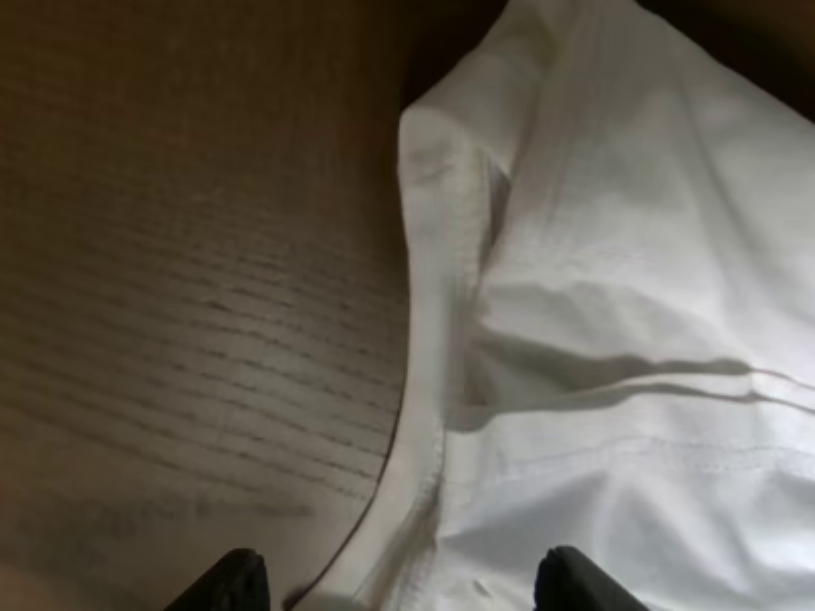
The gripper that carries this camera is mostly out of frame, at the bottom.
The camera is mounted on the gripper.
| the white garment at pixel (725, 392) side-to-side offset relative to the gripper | 8.3 cm right |
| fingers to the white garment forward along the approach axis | 7.6 cm |
